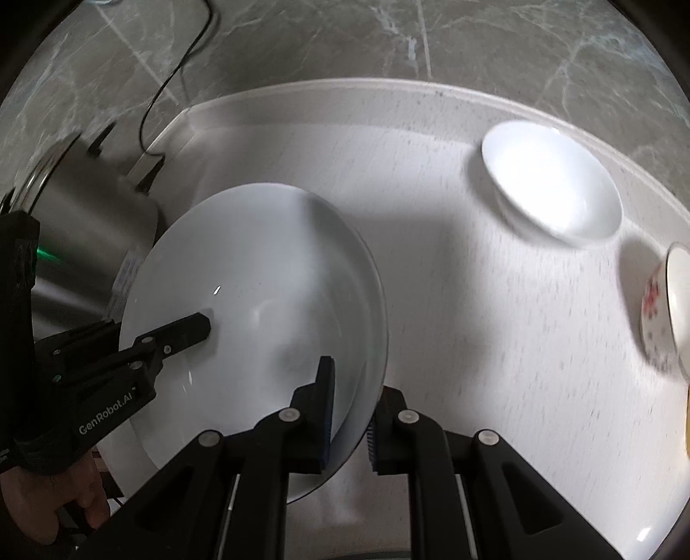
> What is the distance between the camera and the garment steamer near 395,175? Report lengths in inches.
I can't answer that: there isn't a garment steamer in the photo.
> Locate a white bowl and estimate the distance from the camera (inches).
551,176, 7.6 inches
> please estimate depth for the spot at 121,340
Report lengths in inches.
Approximately 4.9 inches
